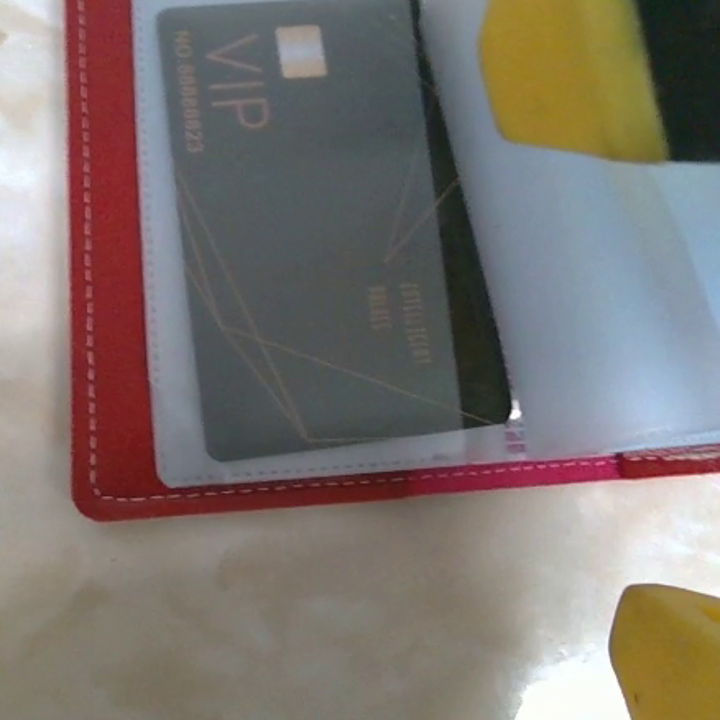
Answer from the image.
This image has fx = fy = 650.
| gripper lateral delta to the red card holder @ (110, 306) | 0.033 metres to the left |
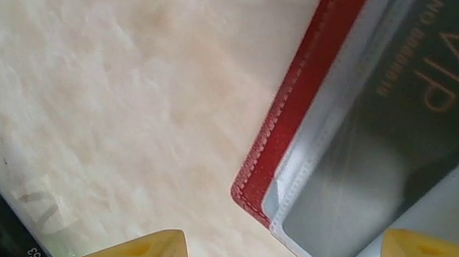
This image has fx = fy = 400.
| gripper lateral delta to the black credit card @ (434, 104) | 0.034 metres to the right |
